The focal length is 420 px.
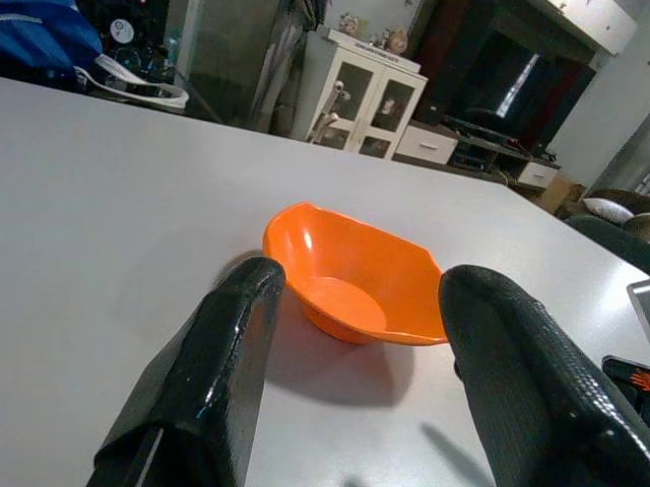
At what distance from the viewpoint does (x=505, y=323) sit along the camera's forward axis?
0.240 feet

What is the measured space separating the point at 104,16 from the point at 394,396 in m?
0.98

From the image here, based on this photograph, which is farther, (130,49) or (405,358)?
(130,49)

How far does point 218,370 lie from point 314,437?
0.22 metres

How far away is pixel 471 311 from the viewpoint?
87mm

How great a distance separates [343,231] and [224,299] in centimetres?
35.7

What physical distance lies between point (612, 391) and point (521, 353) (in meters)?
0.01

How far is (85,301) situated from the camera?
0.28 metres

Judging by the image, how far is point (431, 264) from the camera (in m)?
0.41

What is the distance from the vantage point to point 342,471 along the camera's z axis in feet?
0.81

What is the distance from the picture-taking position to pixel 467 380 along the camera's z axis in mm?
91

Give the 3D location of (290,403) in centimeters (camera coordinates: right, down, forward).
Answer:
(-2.6, 10.6, 27.4)

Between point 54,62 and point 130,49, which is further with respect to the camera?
point 130,49

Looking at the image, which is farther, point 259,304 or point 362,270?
point 362,270

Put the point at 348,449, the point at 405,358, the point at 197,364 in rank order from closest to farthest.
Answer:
1. the point at 197,364
2. the point at 348,449
3. the point at 405,358

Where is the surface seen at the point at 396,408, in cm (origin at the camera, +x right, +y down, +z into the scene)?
(4.9, 12.3, 30.7)

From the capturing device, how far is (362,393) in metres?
0.31

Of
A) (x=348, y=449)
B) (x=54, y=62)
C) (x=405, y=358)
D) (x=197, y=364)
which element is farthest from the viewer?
(x=54, y=62)

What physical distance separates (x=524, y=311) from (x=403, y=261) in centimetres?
34.8

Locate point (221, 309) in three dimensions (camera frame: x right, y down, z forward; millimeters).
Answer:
(-19, 11, 71)

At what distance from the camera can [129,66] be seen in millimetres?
867

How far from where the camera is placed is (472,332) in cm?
8.7

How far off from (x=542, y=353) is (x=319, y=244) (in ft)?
1.18
